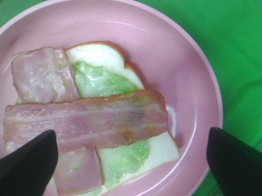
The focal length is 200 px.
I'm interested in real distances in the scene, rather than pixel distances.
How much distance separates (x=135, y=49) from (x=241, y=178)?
12.3cm

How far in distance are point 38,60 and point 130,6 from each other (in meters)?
0.080

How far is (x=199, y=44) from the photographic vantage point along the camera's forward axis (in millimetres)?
188

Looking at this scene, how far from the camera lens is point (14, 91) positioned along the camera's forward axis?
0.171 metres

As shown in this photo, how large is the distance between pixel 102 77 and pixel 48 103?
46 millimetres

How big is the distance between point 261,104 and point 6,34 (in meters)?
0.237

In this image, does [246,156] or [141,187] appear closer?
[246,156]

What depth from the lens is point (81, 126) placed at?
6.47 inches

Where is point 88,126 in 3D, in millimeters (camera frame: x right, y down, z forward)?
(-35, 29, 166)

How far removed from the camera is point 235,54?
19.4cm

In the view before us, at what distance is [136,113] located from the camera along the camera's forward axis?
0.172m

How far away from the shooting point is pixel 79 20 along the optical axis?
16.7 centimetres

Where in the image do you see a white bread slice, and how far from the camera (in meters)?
(102,53), 0.165 meters

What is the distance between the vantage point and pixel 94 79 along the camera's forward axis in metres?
0.164

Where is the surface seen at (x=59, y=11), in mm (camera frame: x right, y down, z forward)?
(-54, -61, 157)

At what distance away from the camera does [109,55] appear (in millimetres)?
165

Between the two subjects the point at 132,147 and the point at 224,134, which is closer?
the point at 224,134

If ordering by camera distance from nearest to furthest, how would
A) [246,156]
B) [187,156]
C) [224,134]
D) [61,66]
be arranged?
[246,156]
[224,134]
[61,66]
[187,156]
